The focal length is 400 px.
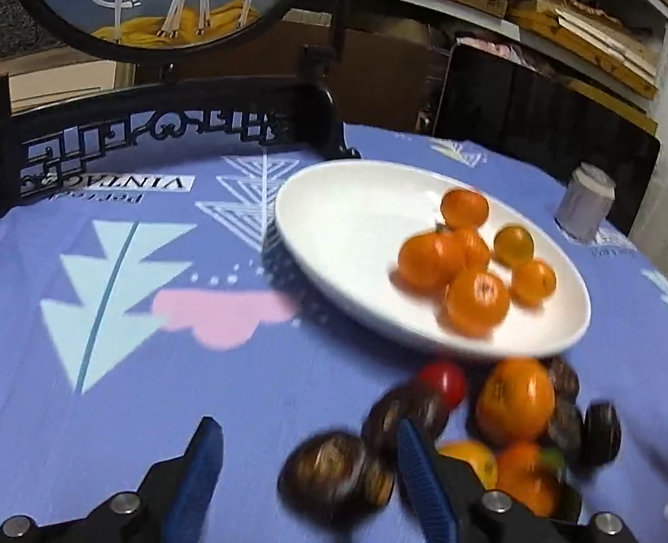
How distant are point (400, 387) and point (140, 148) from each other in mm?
330

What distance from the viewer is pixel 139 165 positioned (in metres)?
0.37

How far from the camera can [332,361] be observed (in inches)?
8.50

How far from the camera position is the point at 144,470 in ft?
0.47

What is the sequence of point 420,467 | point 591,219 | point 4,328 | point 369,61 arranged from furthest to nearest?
point 369,61, point 591,219, point 4,328, point 420,467

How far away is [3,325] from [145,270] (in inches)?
4.11

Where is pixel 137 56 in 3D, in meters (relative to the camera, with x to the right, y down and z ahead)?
(-0.167, -0.196, 0.286)

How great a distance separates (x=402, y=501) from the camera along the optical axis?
15.6cm

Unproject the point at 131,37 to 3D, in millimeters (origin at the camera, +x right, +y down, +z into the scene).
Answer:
(-171, -213, 274)

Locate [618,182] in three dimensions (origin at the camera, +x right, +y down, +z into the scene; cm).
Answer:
(105.7, -37.0, 119.1)

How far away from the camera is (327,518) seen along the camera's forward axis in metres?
0.14

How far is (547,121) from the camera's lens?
1.06 metres

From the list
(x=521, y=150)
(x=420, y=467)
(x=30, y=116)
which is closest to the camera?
(x=420, y=467)

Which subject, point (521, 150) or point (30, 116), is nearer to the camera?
point (30, 116)

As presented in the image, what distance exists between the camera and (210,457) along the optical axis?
0.10 meters

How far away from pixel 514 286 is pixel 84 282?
0.31 m

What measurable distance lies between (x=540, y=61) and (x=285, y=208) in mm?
1369

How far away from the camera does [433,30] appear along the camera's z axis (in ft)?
3.52

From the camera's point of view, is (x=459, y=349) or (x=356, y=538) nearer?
(x=356, y=538)

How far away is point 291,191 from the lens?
0.30 meters

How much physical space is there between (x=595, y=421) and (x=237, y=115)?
41.5 cm

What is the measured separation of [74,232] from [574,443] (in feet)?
1.21
